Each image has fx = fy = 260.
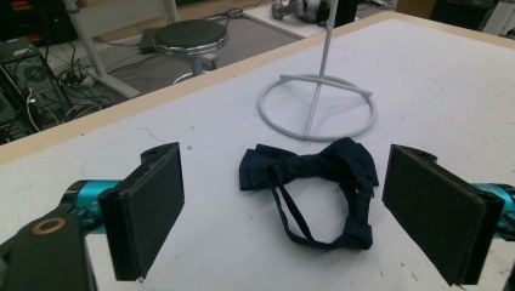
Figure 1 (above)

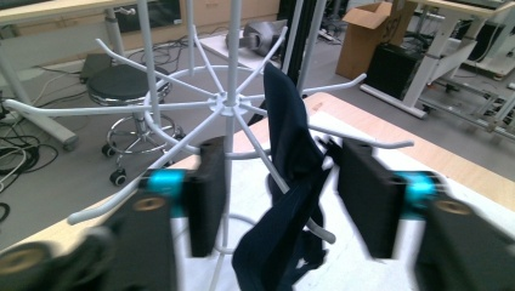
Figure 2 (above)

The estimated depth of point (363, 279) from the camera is 29.1 centimeters.
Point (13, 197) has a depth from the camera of 108.6 centimeters.
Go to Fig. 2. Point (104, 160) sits 128.2 centimeters from the camera.
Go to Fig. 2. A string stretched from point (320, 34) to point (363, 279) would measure 324.1 centimeters.
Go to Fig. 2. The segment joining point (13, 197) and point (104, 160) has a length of 35.8 centimeters.
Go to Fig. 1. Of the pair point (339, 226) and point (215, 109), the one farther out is point (215, 109).
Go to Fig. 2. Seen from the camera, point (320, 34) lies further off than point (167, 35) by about 60.7 centimeters.
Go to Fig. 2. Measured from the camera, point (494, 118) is 165.3 centimeters away.
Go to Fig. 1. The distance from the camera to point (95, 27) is 144.2 centimeters.
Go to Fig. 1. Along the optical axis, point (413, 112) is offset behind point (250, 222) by 10.1 centimeters.
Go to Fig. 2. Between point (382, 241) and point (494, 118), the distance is 215.9 centimeters.
